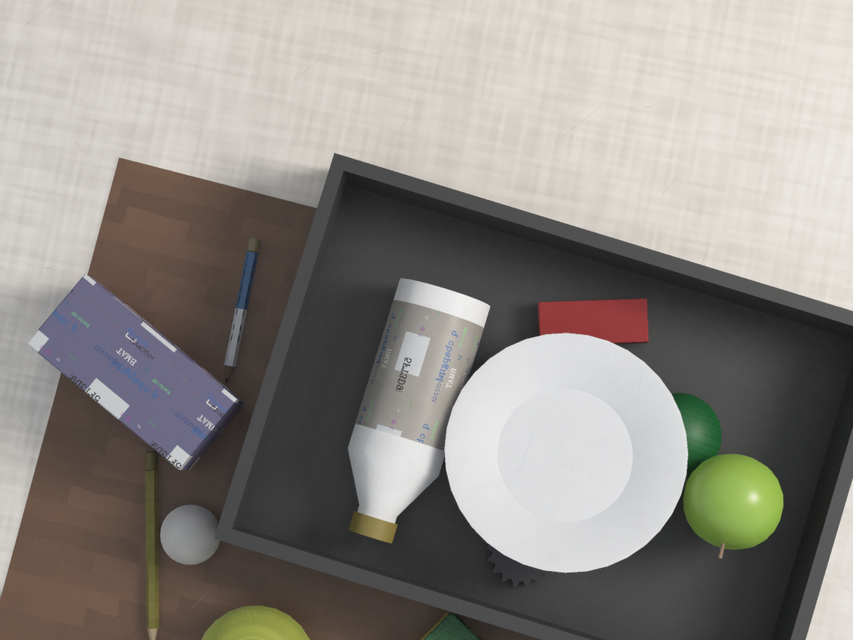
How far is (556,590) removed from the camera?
154.4cm

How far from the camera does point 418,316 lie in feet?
4.911

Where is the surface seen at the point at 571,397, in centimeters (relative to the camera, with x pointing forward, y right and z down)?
(151.2, 9.5, 5.1)

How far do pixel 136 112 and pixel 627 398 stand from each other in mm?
386

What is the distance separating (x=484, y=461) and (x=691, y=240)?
215mm

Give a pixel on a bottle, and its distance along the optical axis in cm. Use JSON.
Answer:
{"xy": [411, 400], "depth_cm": 149.1}

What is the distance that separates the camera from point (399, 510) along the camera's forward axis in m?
1.509

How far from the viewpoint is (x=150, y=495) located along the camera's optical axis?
1543 millimetres

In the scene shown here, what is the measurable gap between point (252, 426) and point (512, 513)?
176 mm

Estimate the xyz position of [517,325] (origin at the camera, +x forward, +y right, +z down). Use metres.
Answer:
(1.557, 0.061, 0.004)

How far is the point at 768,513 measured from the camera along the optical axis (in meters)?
1.469

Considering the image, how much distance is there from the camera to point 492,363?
4.938 feet

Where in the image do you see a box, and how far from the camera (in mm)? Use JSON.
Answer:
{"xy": [136, 373], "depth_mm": 1483}

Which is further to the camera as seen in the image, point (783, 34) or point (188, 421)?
point (783, 34)

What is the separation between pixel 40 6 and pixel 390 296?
31.2 centimetres

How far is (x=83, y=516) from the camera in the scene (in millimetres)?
1550

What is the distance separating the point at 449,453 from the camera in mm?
1490
